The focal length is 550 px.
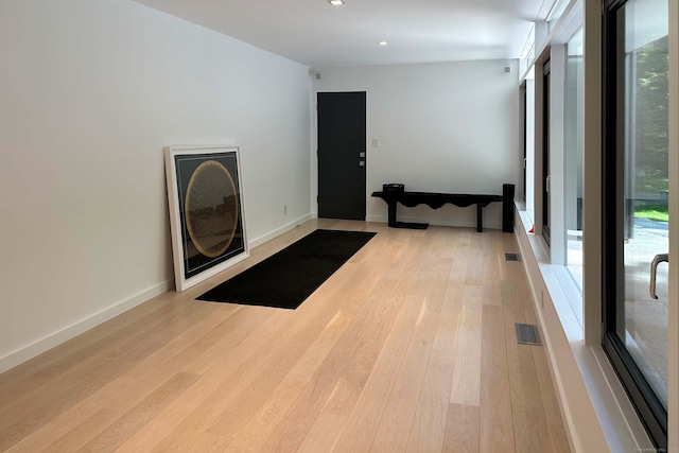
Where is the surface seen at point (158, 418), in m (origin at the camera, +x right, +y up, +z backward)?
(-0.81, -0.86, -2.45)

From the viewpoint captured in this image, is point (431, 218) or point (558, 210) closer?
point (558, 210)

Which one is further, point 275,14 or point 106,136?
point 275,14

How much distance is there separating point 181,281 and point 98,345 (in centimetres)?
120

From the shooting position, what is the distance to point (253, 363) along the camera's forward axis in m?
3.06

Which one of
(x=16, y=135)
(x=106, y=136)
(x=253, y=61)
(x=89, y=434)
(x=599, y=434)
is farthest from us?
(x=253, y=61)

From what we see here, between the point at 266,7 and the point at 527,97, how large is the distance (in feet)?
12.5

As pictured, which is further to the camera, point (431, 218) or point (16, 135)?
point (431, 218)

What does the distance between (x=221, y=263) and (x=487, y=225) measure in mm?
4095

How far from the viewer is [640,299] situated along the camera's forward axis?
1847 mm

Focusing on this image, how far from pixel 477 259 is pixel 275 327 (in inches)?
110

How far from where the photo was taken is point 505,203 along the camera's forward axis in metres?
7.25

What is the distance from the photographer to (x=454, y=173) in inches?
305

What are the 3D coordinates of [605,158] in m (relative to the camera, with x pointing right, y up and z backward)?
(1.05, 0.27, -2.15)

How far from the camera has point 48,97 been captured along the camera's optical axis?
3266 mm

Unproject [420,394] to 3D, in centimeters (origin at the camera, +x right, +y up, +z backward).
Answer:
(40, -82, -267)

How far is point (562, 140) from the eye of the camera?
3.88 meters

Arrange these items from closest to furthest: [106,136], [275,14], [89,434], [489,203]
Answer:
[89,434] < [106,136] < [275,14] < [489,203]

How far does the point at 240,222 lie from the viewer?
557 cm

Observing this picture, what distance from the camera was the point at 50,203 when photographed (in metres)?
3.30

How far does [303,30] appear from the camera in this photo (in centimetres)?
516

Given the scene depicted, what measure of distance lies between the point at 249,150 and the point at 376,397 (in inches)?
157

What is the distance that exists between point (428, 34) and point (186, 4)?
245 centimetres
